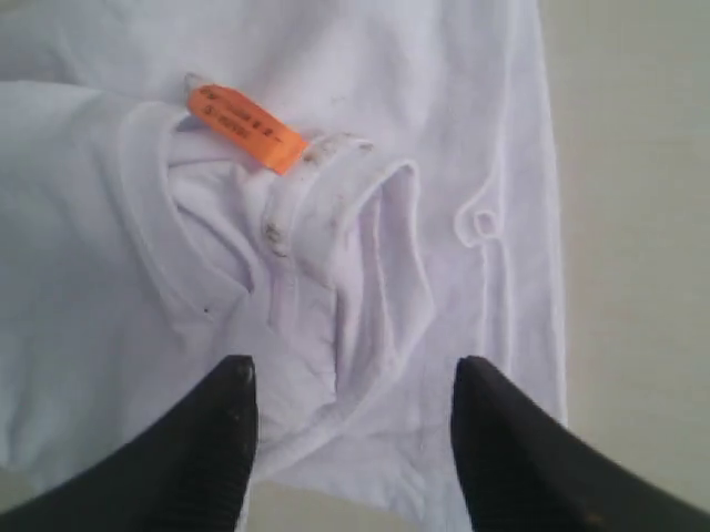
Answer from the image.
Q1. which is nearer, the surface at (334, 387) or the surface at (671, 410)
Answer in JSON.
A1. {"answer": "surface at (671, 410)"}

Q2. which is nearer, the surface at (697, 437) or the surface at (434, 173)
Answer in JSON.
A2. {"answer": "surface at (697, 437)"}

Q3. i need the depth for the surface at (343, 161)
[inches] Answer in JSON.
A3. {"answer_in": 7.6}

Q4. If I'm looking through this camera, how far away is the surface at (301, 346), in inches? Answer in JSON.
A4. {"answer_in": 7.7}

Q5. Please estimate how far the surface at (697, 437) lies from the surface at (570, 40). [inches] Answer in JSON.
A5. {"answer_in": 5.1}

